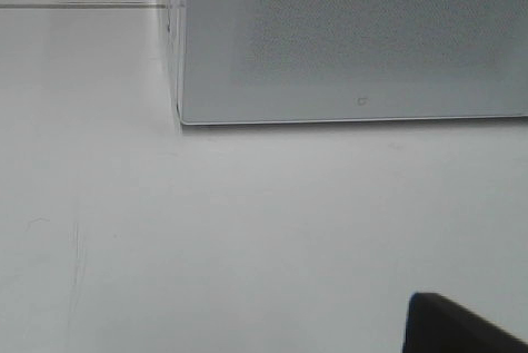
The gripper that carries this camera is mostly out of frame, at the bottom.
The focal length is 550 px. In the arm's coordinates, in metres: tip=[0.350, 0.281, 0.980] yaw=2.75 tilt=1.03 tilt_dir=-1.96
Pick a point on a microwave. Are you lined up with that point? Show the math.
Microwave: at (275, 42)
Spot straight below the gripper: below the image
Gap right in the image ≈ 0.076 m
Gap up in the image ≈ 0.344 m
Image right, in the arm's axes = (cos(yaw), sin(yaw)) = (cos(2.75), sin(2.75)) = (-0.924, 0.382)
Image up, in the arm's axes = (-sin(yaw), cos(yaw)) = (-0.382, -0.924)
Move = gap right × image right + gap up × image up = 0.076 × (-0.924, 0.382) + 0.344 × (-0.382, -0.924) = (-0.202, -0.289) m
Goal = tip + move = (0.350, 0.281) + (-0.202, -0.289) = (0.148, -0.008) m
Length of the move = √((-0.202)² + (-0.289)²) = 0.353 m
Lined up (within 0.02 m)? 0.353 ≥ 0.02, so no
